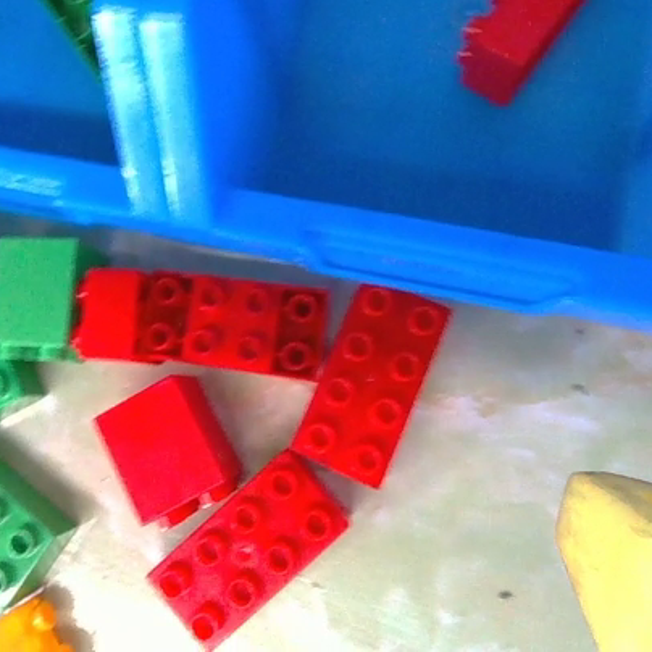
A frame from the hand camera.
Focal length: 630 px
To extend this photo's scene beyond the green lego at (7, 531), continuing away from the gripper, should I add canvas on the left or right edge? Left
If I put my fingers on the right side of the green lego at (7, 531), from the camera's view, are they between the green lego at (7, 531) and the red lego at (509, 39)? Yes
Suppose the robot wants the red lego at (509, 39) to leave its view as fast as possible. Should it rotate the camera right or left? Left
